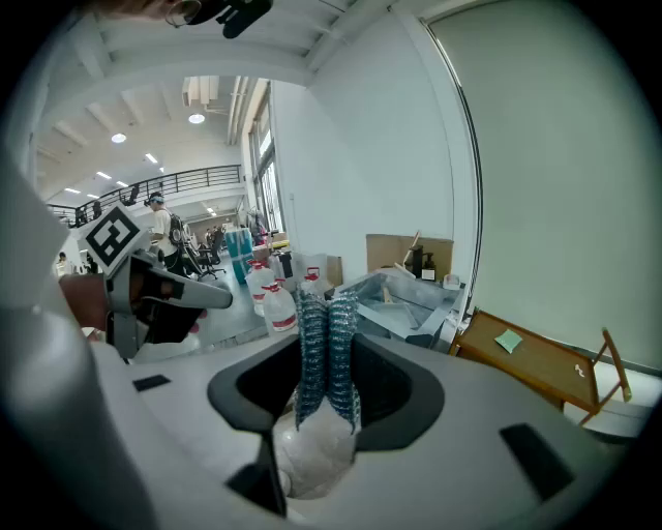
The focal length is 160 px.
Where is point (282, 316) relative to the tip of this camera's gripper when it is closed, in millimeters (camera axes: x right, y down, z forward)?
(-362, 398, 1021)

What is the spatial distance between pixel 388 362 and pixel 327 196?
1551mm

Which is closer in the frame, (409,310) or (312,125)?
(409,310)

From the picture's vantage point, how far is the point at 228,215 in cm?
511.5

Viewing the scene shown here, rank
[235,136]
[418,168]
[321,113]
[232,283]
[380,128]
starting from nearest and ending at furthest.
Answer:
[418,168] → [380,128] → [321,113] → [232,283] → [235,136]

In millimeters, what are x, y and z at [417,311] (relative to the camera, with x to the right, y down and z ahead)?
(441, 272, 711)

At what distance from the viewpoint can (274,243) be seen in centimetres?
251.5

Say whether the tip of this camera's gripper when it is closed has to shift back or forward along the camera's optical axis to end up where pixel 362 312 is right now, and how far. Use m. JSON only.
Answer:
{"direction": "forward", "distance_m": 0.468}

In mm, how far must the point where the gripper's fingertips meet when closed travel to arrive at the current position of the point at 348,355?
26

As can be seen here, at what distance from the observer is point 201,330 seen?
127.4 centimetres

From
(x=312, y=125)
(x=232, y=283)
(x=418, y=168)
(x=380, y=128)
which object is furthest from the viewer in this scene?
(x=232, y=283)

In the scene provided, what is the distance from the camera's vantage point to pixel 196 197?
4425 mm

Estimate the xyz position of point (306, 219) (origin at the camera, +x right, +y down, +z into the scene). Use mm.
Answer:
(-305, -477, 1921)

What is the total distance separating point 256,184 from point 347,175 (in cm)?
479.7

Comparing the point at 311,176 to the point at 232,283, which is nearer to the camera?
the point at 311,176

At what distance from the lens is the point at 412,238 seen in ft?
2.792

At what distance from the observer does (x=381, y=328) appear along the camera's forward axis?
1.602 ft

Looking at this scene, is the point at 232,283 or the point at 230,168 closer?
the point at 232,283

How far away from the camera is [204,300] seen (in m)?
0.149

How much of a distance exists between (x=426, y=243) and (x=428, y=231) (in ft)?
0.242

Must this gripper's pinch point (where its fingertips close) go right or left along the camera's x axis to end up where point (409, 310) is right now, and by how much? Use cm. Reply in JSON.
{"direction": "right", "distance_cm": 41.1}

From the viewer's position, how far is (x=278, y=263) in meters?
1.522

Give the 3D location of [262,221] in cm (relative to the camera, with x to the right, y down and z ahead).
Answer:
(-206.3, -110.4, 439.7)

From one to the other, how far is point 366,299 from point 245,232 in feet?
7.284

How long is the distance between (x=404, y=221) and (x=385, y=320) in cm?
64.2

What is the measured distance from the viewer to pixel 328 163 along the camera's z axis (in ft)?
4.394

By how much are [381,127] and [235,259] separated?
251.0 cm
